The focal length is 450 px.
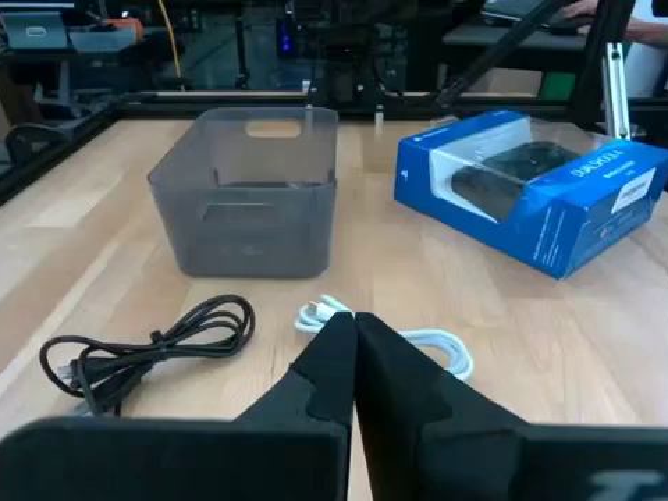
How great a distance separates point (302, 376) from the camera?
70 millimetres

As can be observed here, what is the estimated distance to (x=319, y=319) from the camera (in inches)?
11.97

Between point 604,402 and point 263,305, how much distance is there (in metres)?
0.225

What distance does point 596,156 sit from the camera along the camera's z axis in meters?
0.411

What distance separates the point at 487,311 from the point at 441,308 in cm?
3.3

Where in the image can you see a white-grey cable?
(419, 338)

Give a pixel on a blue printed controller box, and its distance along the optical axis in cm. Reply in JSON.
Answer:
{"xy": [537, 181], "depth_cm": 36.8}

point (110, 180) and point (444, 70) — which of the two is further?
point (444, 70)

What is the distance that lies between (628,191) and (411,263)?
18.7 cm

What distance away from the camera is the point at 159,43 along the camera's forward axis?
2.084m

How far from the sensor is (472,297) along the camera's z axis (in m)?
0.348

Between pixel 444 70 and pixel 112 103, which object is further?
pixel 444 70

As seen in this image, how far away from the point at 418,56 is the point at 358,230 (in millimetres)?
836

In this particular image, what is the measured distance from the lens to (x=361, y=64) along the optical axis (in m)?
0.682

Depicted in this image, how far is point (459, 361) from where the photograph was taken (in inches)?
10.76

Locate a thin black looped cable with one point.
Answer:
[148,354]

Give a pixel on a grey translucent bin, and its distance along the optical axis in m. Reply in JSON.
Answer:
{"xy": [244, 195], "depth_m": 0.315}

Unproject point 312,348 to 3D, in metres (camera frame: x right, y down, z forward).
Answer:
(-0.004, 0.018, 0.082)

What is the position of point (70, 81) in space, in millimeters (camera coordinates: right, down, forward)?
(-1634, -1047, 2697)

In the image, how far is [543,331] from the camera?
31.7cm

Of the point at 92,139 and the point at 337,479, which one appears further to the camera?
the point at 92,139
